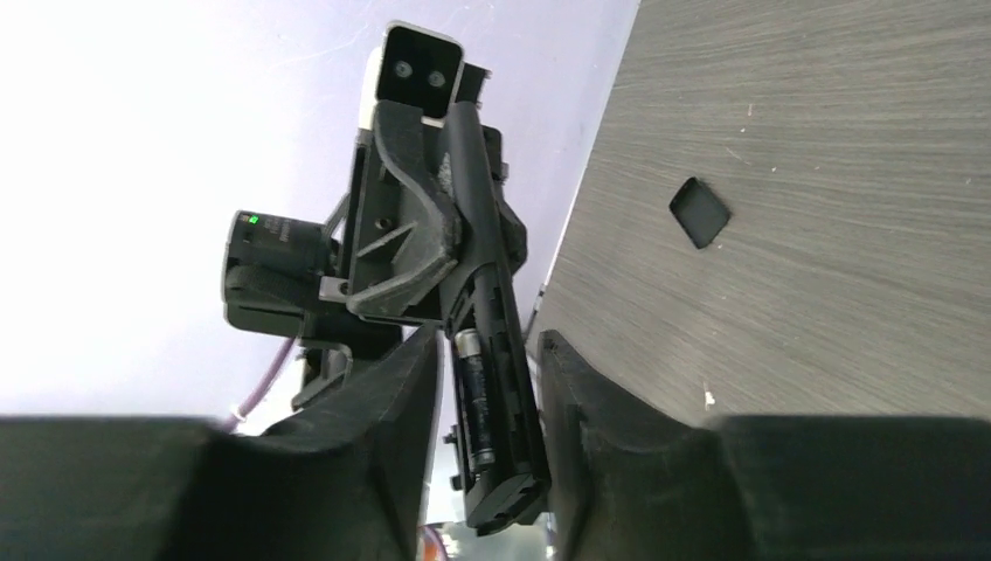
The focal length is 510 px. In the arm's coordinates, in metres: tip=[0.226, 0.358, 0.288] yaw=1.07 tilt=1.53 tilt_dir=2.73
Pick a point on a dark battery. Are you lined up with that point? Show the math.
Dark battery: pixel (465, 339)
Spot straight below the gripper: (487, 339)
Gap right in the picture ≈ 0.009 m (as if seen from straight overhead; perspective puts the point's pixel left of the landing spot)
Gap up in the picture ≈ -0.005 m
Picture right, in the arm's axes = (cos(yaw), sin(yaw)) = (cos(1.07), sin(1.07)) = (0.480, 0.877)
Picture up, in the arm's axes = (-sin(yaw), cos(yaw)) = (-0.877, 0.480)
Move = gap right * picture right + gap up * picture up = 0.009 * (0.480, 0.877) + (-0.005) * (-0.877, 0.480) = (0.009, 0.005) m
Goal = tip + move = (0.226, 0.358) + (0.009, 0.005) = (0.235, 0.363) m
Length of the move = sqrt(0.009^2 + 0.005^2) = 0.010 m
Lined up (within 0.02 m)? 0.010 < 0.02, so yes
